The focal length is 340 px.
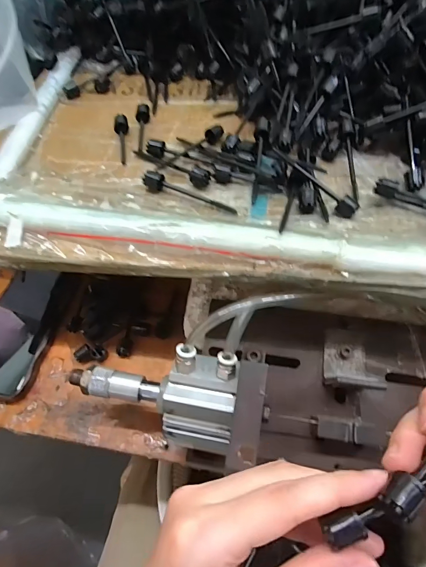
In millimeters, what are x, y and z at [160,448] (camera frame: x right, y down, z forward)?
(-49, 152, 315)

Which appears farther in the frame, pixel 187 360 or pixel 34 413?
pixel 34 413

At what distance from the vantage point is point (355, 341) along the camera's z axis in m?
0.306

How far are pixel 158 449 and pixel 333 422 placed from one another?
15.8 centimetres

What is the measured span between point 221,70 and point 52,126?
19.7 centimetres

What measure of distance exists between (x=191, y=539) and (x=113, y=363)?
0.246m

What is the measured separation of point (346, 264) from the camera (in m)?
0.239

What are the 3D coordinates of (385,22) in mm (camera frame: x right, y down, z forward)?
(165, -250, 328)

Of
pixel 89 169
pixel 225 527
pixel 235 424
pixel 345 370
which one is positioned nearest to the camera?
pixel 225 527

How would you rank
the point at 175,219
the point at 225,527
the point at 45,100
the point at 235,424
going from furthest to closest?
the point at 45,100
the point at 175,219
the point at 235,424
the point at 225,527

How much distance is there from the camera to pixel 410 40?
29.3 cm

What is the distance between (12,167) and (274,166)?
238 mm

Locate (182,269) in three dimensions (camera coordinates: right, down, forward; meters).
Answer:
(-0.024, -0.011, 0.262)

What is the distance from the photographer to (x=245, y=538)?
0.447ft

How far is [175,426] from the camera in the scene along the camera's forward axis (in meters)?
0.260

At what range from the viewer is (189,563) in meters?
0.132

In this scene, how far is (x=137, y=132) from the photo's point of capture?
13.79 inches

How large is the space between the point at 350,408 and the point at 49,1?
1.896 ft

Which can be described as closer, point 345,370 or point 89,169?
point 345,370

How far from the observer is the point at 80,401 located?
13.27 inches

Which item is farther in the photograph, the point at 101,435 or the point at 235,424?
the point at 101,435

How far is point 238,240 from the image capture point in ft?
0.823

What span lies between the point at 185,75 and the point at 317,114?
0.189m
